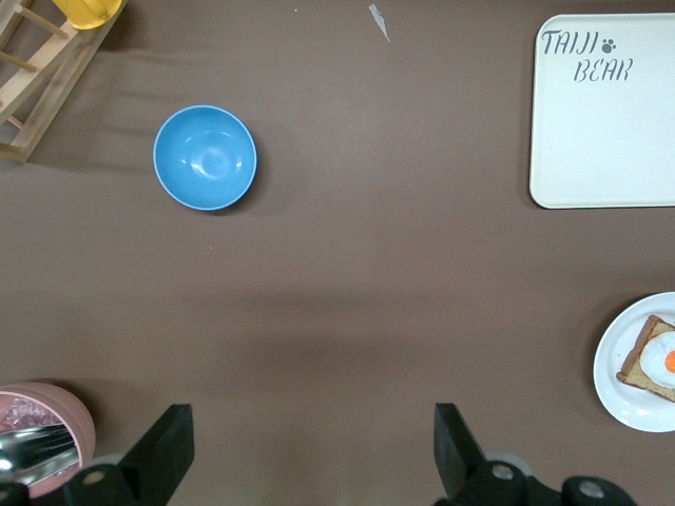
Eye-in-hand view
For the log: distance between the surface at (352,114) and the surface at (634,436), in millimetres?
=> 681
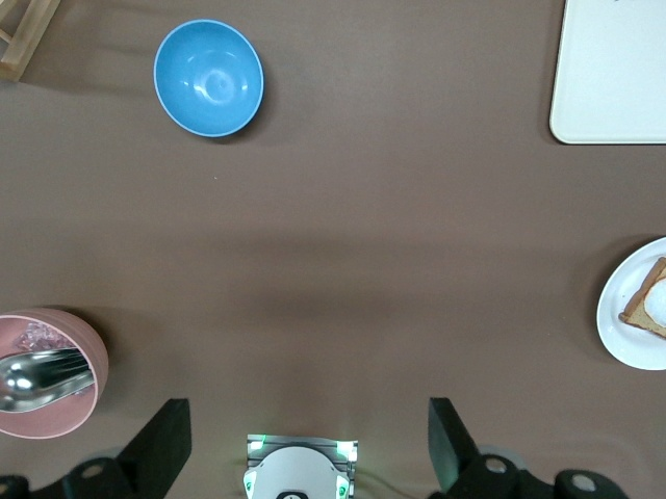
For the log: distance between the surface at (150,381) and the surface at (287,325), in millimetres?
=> 252
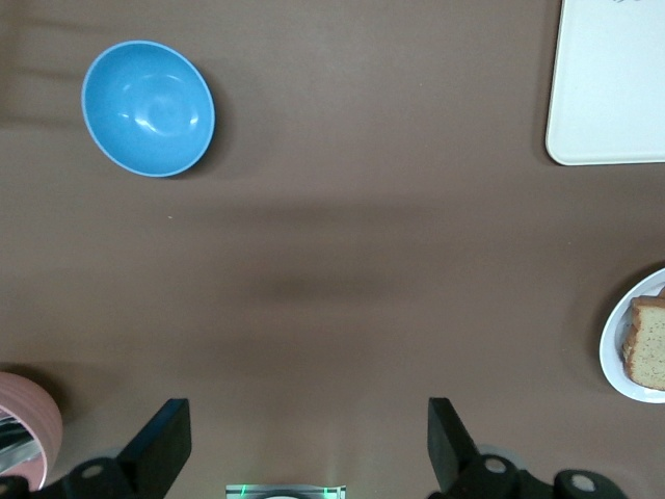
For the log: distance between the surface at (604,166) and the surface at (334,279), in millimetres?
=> 374
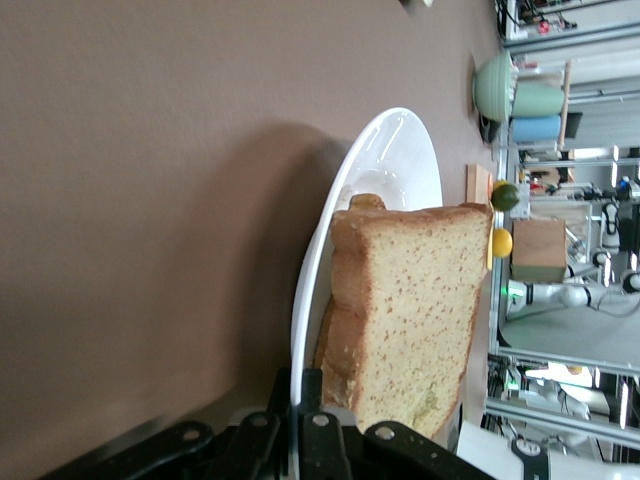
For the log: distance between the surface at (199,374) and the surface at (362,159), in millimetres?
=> 132
